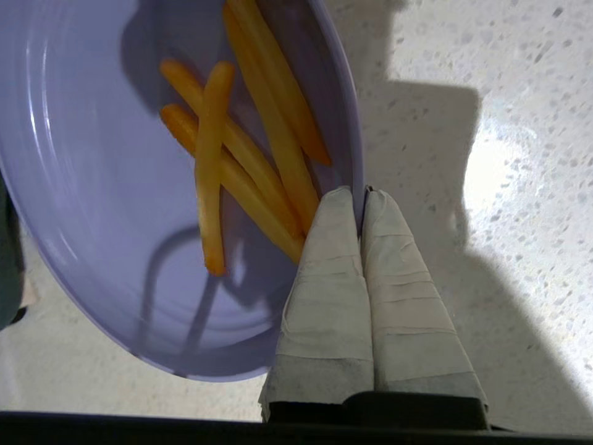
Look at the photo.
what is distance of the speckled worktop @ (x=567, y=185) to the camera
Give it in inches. roughly 6.9 inches
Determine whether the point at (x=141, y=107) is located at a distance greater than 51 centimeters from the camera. no
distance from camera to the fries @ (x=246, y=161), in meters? roughly 0.172 meters
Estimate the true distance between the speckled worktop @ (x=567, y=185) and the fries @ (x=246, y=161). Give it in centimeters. roughly 14.7 centimeters
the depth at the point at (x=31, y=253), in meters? roughly 0.275 meters
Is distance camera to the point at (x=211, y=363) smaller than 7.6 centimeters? no
